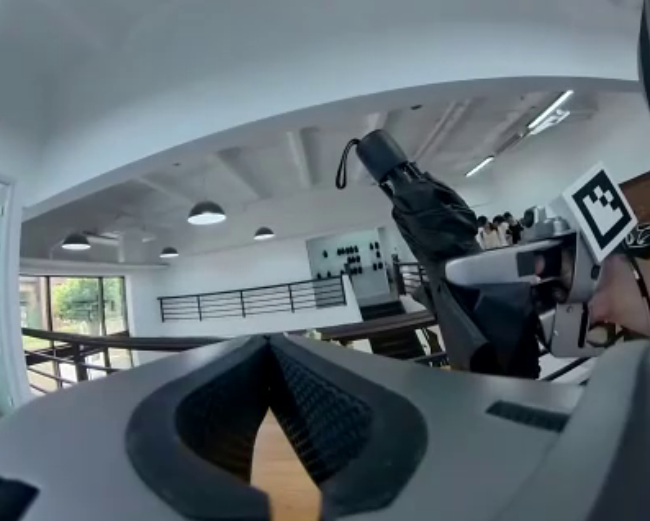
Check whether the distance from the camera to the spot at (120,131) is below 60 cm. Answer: no
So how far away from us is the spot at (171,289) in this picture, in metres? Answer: 6.144 m
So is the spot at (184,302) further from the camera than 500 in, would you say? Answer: no
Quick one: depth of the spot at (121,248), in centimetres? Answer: 362.4 cm
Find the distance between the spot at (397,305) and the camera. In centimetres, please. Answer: 691.8 cm
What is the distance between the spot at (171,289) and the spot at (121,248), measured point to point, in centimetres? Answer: 278.7 cm
